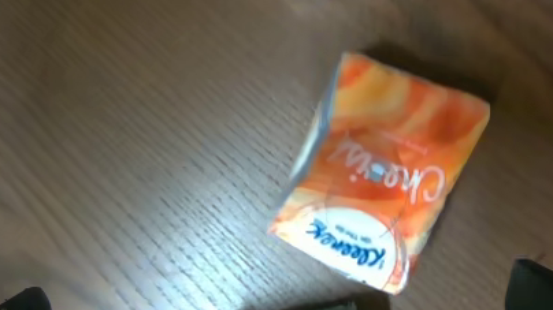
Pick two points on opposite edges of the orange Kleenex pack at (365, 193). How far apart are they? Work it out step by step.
Physical span ≈ 7.2 cm
Endpoints: (331, 268), (419, 78)
Span in the image = √((419 − 331)² + (268 − 78)²) = 209 px
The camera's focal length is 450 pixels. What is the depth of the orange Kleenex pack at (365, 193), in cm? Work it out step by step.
Depth = focal length × physical span / span in the image = 450 × 7.2 / 209 = 15.5 cm
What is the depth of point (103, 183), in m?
0.211
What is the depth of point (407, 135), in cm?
14.3
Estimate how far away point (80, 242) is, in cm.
21.8
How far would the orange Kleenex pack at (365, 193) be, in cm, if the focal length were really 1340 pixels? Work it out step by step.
Depth = focal length × physical span / span in the image = 1340 × 7.2 / 209 = 46.2 cm
